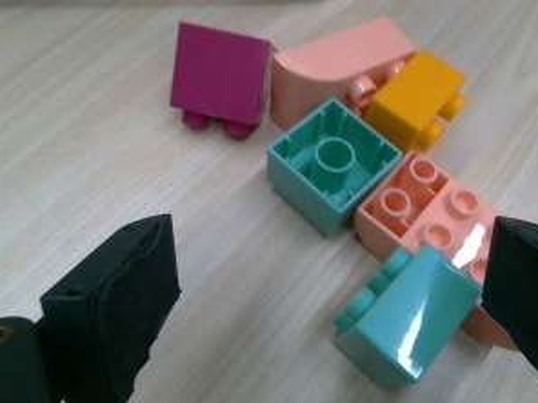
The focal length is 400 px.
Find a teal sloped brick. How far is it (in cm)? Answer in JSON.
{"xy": [406, 318], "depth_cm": 10.3}
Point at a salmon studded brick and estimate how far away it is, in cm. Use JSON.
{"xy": [429, 206], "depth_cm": 12.6}
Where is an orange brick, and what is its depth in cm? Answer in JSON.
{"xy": [415, 97], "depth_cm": 12.9}
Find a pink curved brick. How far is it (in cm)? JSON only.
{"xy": [338, 69], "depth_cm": 13.1}
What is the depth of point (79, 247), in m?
0.13
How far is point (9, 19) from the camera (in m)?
0.17
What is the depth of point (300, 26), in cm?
18.2
